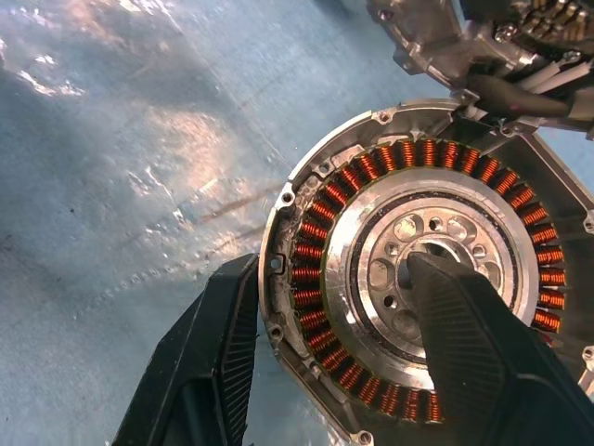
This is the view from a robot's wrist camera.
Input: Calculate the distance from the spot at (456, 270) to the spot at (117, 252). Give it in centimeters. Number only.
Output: 10.4
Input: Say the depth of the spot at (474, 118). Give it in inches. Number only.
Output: 3.9
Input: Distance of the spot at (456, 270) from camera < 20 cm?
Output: yes
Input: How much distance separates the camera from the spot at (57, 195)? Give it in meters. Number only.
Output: 0.121
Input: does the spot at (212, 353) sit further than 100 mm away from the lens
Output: no
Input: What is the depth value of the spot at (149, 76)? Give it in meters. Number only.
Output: 0.129
